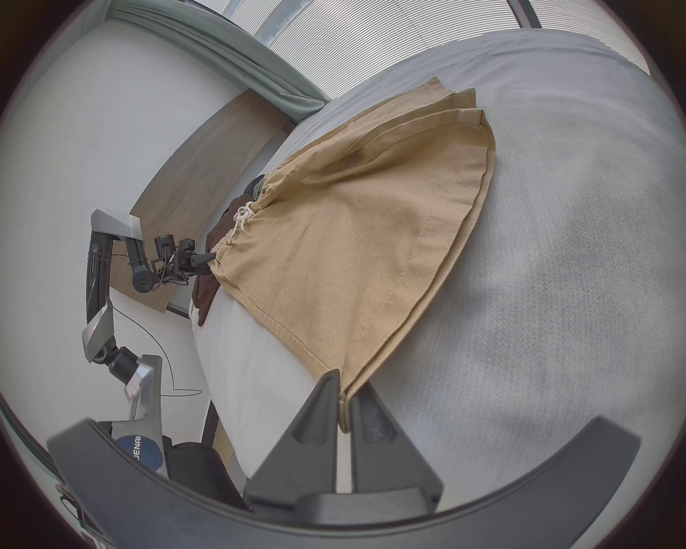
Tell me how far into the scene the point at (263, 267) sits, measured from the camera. Roughly 9.0 in.
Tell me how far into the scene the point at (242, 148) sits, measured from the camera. Roughly 35.5 in.
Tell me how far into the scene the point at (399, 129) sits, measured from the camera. Roughly 5.5 in.
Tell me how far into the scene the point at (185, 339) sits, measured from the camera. Roughly 30.4 in.
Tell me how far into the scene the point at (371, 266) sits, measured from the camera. Roughly 5.2 in.
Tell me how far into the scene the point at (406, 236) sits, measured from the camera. Roughly 4.7 in.
